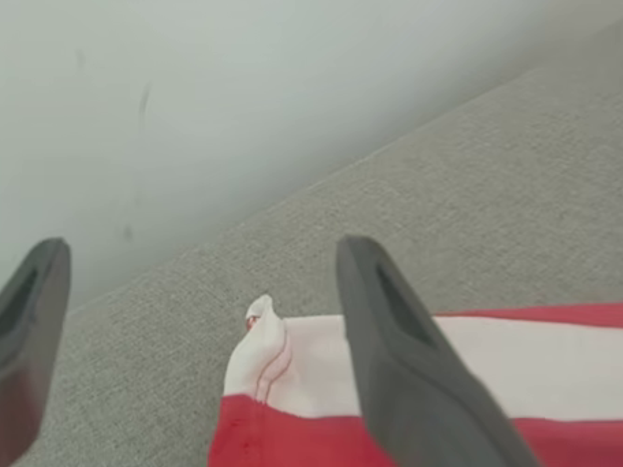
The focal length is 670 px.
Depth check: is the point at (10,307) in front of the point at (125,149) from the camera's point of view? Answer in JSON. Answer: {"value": true}
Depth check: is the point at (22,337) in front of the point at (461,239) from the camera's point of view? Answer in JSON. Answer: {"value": true}
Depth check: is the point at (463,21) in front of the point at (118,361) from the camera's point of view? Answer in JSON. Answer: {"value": false}
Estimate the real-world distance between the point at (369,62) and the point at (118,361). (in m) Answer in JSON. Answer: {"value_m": 0.338}
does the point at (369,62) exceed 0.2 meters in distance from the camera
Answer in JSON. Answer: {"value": true}
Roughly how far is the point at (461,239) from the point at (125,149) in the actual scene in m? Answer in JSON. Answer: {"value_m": 0.212}
